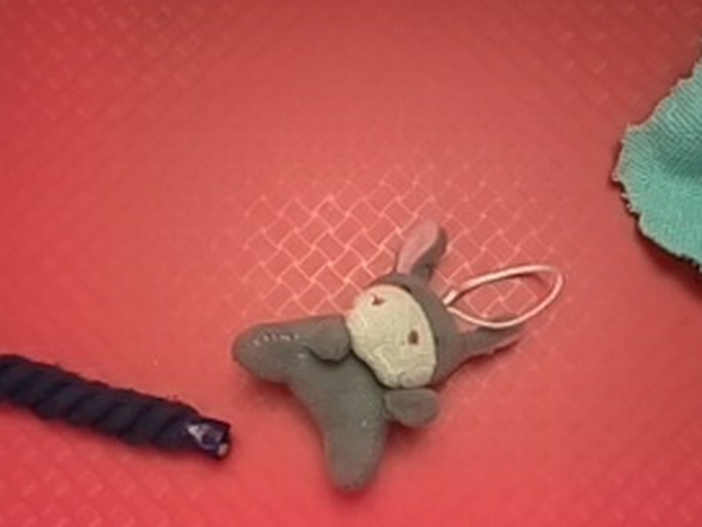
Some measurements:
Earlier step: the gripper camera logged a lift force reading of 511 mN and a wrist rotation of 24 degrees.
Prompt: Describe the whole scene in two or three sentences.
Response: A grey toy animal with long ears, a pale face and a thin loop on its head lies on a red surface with a woven-looking pattern. The end of a dark twisted rope comes in from the left. A piece of teal fabric with a frayed edge is partly visible at the upper right.

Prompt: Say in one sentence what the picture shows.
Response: A small grey toy animal with a hanging loop lies on a red textured surface, with a dark rope and a piece of teal fabric at the edges.

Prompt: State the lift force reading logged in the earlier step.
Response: 511 mN

Prompt: How far away from the viewer does the grey plush mouse near column 365, row 355 sit? Use millimeters.
Response: 255mm

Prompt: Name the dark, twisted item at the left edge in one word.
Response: Rope

